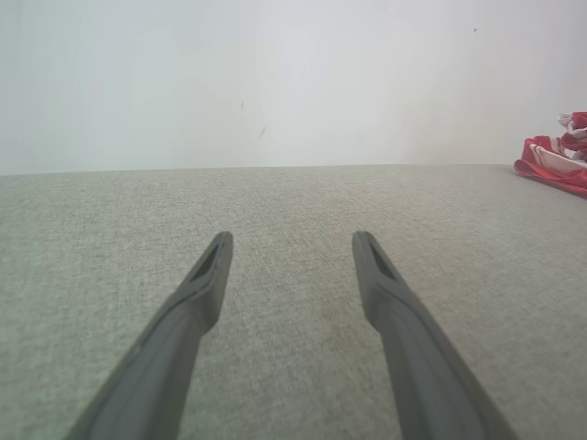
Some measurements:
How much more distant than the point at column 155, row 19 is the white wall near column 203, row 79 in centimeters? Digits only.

5.4

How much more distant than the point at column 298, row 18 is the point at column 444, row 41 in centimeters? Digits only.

11.5

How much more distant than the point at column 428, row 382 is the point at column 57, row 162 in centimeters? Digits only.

30.8

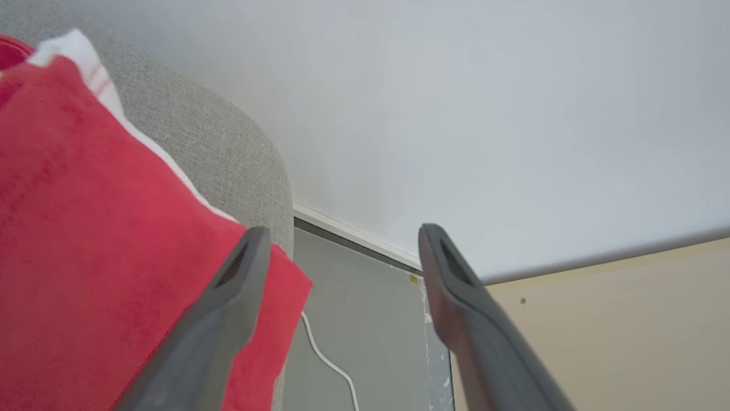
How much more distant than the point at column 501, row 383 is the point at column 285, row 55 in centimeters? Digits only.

30.2

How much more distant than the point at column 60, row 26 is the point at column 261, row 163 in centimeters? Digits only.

8.4

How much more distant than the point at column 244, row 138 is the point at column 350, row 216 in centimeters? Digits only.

30.6

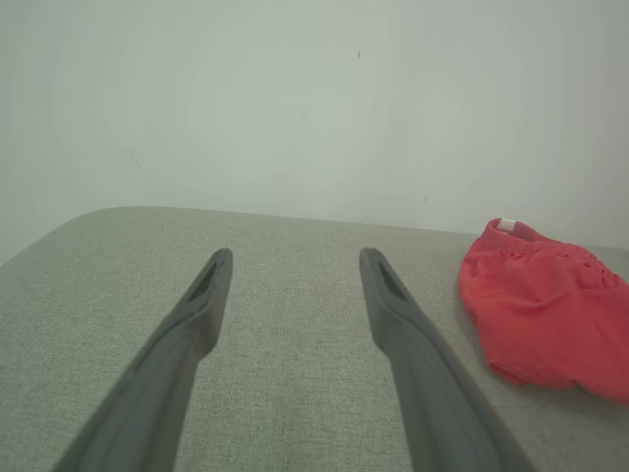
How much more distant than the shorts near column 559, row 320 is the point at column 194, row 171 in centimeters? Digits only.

38.2

